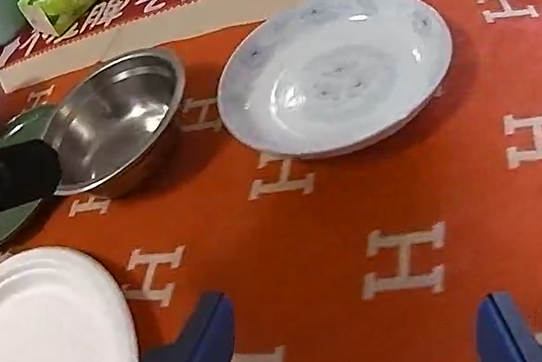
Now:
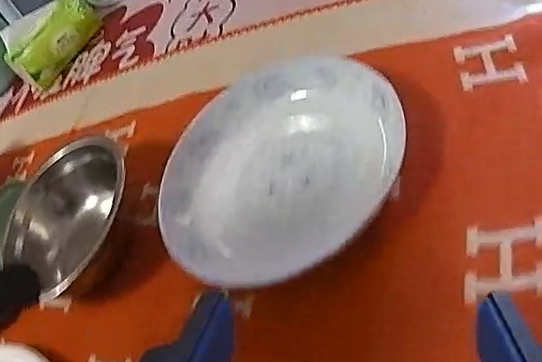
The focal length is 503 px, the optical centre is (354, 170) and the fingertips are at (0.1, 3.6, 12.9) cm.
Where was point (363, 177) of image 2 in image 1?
[410, 79]
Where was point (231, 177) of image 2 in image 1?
[285, 81]
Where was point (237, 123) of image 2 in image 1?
[287, 41]
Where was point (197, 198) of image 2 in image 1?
[251, 99]
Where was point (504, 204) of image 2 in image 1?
[530, 99]
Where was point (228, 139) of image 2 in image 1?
[280, 52]
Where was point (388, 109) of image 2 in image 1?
[431, 29]
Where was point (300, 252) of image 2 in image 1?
[360, 131]
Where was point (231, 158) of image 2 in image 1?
[283, 67]
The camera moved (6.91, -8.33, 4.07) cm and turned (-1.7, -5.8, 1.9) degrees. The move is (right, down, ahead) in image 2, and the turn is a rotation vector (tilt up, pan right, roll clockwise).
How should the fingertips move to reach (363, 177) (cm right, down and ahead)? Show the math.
In image 1: (410, 79)
Lens distortion: small
Without the rotation = (410, 79) rotated by (1.7, 5.8, -1.9) degrees = (459, 59)
Shift in y = 59 - 177 = -118 px
Pixels from centre = 59 - 170 = -111 px
Depth = (focal length * move down - pixels from centre * move ahead) / shift = (503 * (-8.33) - (-111) * 4.07) / (-118) = (-4189.99 - (-451.77)) / (-118) = -3738.22 / (-118) = 31.7 cm
Right of the camera = (x - centre x) * depth / focal length = (363 - 354) * 31.7 / 503 = 0.6 cm
Down from the camera = (y - centre y) * depth / focal length = (177 - 170) * 31.7 / 503 = 0.4 cm
Offset = (right, down, depth) - fingertips = (0.6, 0.4, 31.7) - (0.1, 3.6, 12.9) = (0.5, -3.2, 18.8) cm
Between the fingers? no
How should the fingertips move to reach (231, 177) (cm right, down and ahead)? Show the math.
In image 1: (285, 81)
Lens distortion: small
Without the rotation = (285, 81) rotated by (1.7, 5.8, -1.9) degrees = (333, 68)
Shift in y = 68 - 177 = -109 px
Pixels from centre = 68 - 170 = -102 px
Depth = (focal length * move down - pixels from centre * move ahead) / shift = (503 * (-8.33) - (-102) * 4.07) / (-109) = (-4189.99 - (-415.14)) / (-109) = -3774.85 / (-109) = 34.6 cm
Right of the camera ≈ -8.7 cm
Down from the camera ≈ 0.5 cm
Offset = (right, down, depth) - fingertips = (-8.7, 0.5, 34.6) - (0.1, 3.6, 12.9) = (-8.8, -3.1, 21.7) cm
Between the fingers? no
